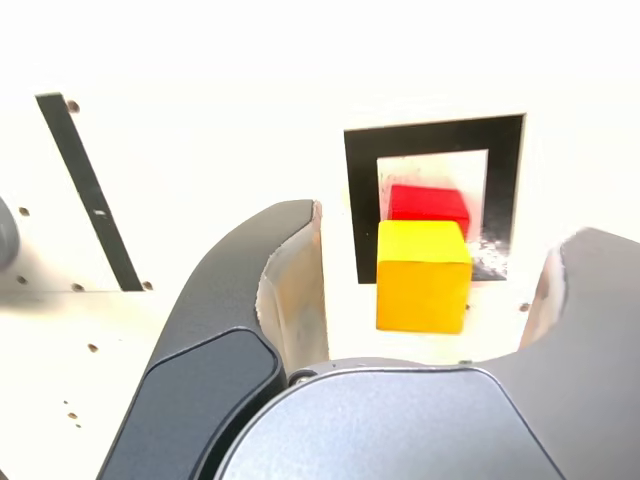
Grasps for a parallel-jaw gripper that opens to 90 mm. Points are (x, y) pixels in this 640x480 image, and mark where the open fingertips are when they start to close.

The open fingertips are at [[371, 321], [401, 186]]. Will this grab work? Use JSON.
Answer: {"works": true}

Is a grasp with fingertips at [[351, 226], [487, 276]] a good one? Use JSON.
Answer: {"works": true}

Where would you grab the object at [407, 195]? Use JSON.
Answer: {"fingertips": [[354, 256], [480, 266]]}

